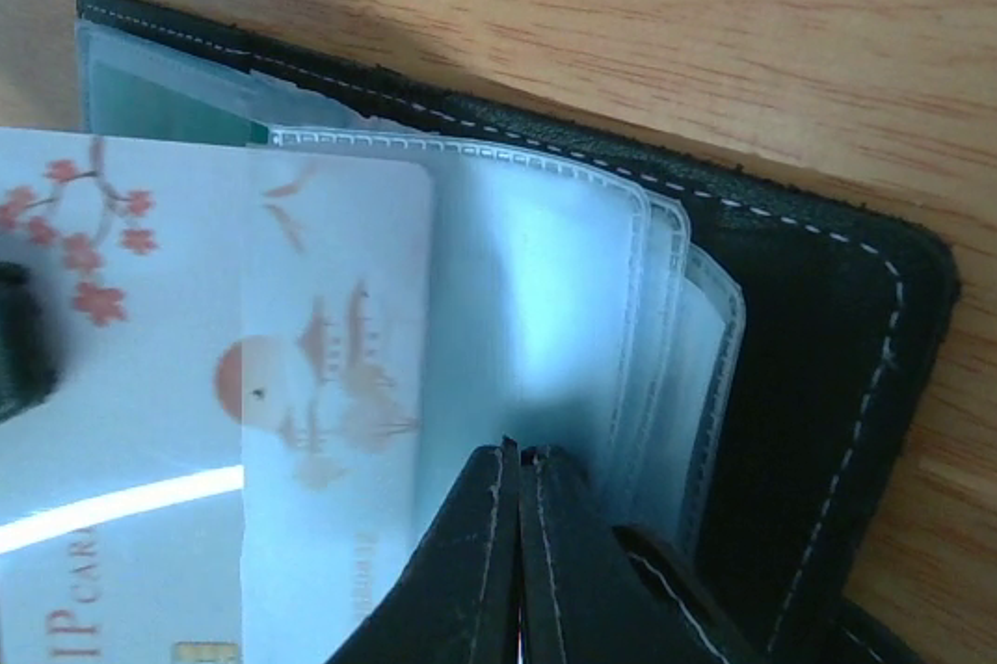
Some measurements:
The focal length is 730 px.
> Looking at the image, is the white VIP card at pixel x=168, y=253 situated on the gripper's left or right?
left
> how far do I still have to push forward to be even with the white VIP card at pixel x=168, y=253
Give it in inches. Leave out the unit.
0.2
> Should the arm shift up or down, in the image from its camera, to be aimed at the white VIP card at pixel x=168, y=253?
up
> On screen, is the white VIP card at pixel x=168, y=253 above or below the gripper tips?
above
